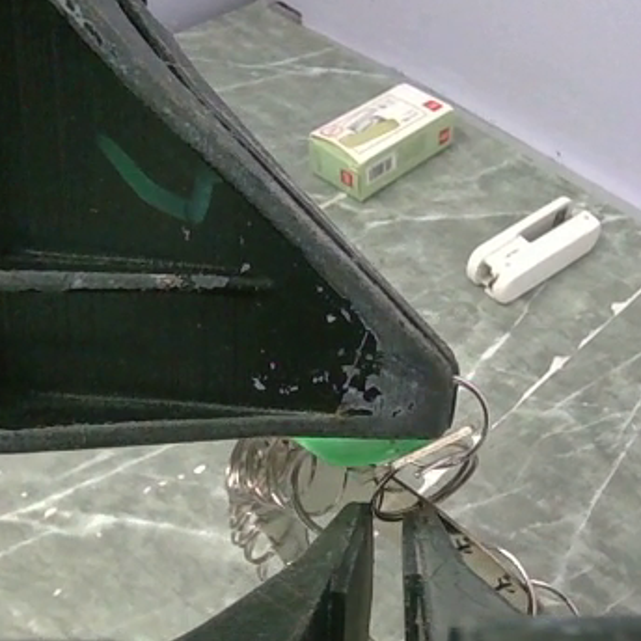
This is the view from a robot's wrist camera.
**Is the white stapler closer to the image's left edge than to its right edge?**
no

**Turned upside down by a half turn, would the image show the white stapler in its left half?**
yes

